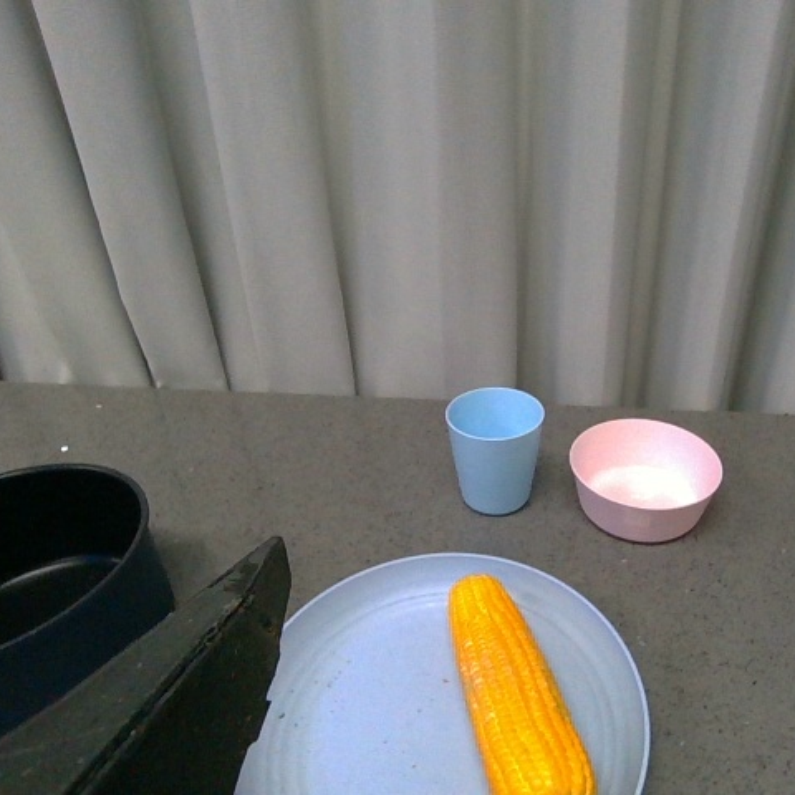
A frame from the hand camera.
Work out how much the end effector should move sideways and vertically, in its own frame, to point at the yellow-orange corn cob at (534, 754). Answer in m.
To center the yellow-orange corn cob at (534, 754) on the tool axis, the gripper moves 0.011m to the right and 0.227m down.
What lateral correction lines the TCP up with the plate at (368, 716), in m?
The left-right offset of the plate with respect to the end effector is 0.080m to the left.
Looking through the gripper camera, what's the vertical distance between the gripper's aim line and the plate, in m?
In the end effector frame, the vertical misalignment between the approach axis and the plate is 0.276m down.
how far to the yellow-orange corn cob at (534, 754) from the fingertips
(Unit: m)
The separation between the fingertips and the yellow-orange corn cob measures 0.253m.
